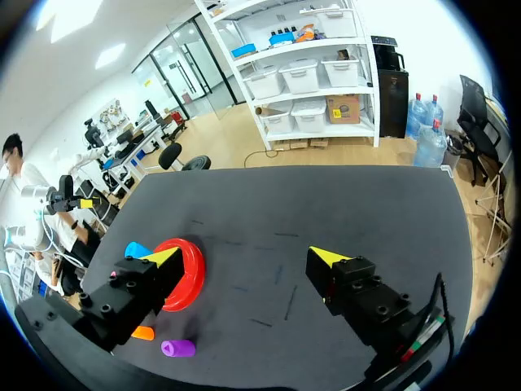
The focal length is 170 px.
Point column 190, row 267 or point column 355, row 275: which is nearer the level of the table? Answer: It's point column 190, row 267.
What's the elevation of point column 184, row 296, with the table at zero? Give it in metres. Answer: It's 0.020 metres up.
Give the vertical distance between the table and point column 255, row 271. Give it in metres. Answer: It's 0.000 metres up.
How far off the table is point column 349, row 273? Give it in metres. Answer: It's 0.188 metres up.
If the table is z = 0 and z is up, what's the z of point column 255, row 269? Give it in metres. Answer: Its height is 0.000 metres.
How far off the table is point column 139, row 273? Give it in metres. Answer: It's 0.226 metres up.
